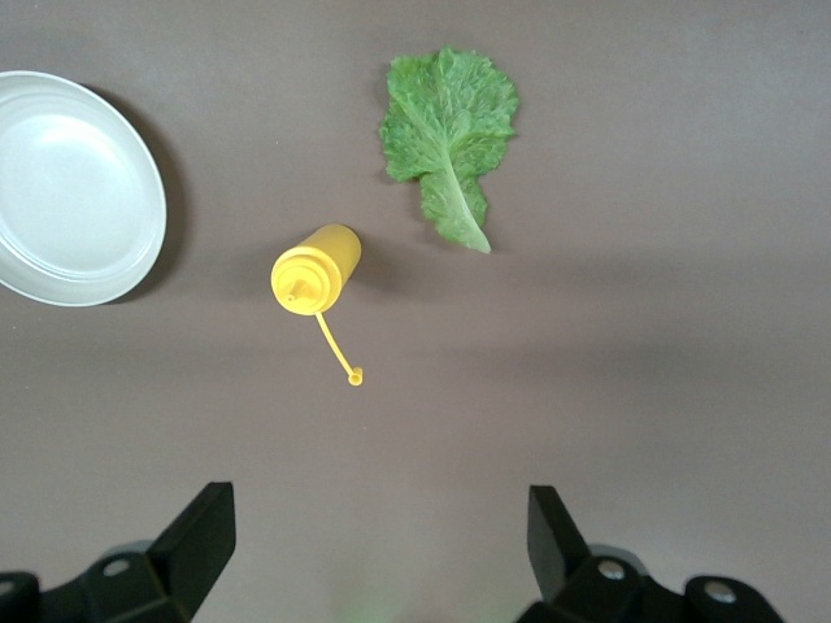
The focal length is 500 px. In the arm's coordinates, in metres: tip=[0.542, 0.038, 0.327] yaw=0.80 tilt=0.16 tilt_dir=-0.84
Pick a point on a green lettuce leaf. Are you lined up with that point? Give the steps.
Green lettuce leaf: at (446, 129)
Going straight down, the gripper lands at: (407, 281)
Error right in the image ≈ 0.035 m
Error up in the image ≈ 0.135 m
Image right, in the arm's axes = (cos(yaw), sin(yaw)) = (cos(0.80), sin(0.80)) = (0.697, 0.717)
Image up, in the arm's axes = (-sin(yaw), cos(yaw)) = (-0.717, 0.697)
Move = error right × image right + error up × image up = 0.035 × (0.697, 0.717) + 0.135 × (-0.717, 0.697) = (-0.072, 0.119) m
Target = tip + move = (0.542, 0.038) + (-0.072, 0.119) = (0.470, 0.157) m
Length of the move = √((-0.072)² + 0.119²) = 0.139 m
Lined up (within 0.02 m)? 0.139 ≥ 0.02, so no
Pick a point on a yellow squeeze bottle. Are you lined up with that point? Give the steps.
Yellow squeeze bottle: at (309, 275)
Going straight down, the gripper lands at: (407, 281)
Error right in the image ≈ -0.060 m
Error up in the image ≈ 0.037 m
Image right, in the arm's axes = (cos(yaw), sin(yaw)) = (cos(0.80), sin(0.80)) = (0.697, 0.717)
Image up, in the arm's axes = (-sin(yaw), cos(yaw)) = (-0.717, 0.697)
Move = error right × image right + error up × image up = -0.060 × (0.697, 0.717) + 0.037 × (-0.717, 0.697) = (-0.068, -0.017) m
Target = tip + move = (0.542, 0.038) + (-0.068, -0.017) = (0.474, 0.021) m
Length of the move = √((-0.068)² + (-0.017)²) = 0.070 m
Lined up (within 0.02 m)? 0.070 ≥ 0.02, so no
